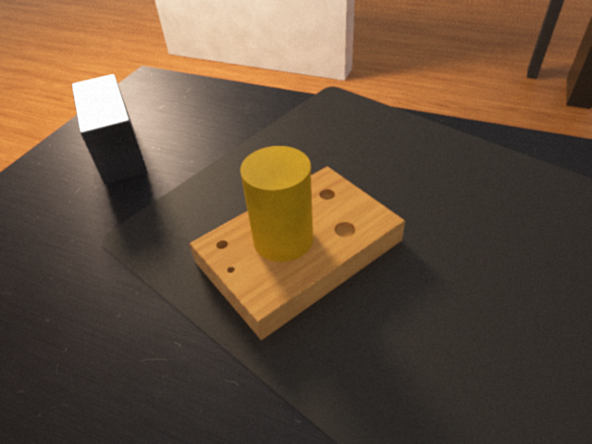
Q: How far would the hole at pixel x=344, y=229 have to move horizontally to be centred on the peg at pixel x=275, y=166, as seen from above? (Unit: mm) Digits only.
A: 40
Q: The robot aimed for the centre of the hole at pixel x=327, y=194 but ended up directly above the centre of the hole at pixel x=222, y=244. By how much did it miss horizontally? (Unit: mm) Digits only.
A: 82
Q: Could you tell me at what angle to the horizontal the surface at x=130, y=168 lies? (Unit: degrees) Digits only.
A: 90
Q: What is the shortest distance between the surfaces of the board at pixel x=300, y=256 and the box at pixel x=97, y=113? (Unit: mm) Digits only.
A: 112
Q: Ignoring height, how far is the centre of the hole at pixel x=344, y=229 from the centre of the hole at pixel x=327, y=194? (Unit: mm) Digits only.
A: 36
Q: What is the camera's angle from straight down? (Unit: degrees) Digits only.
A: 45
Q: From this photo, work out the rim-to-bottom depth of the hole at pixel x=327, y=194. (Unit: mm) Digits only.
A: 5
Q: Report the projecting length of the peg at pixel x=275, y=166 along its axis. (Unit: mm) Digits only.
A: 58
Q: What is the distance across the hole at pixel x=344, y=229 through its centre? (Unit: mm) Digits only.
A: 14
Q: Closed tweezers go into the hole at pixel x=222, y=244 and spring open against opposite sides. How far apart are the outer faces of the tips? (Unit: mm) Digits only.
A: 8
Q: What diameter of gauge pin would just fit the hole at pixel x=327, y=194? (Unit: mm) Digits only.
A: 11
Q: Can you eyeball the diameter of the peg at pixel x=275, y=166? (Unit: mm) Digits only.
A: 38
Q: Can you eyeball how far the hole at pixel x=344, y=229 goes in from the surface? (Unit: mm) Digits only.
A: 4
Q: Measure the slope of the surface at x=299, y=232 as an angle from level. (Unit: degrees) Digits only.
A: 90
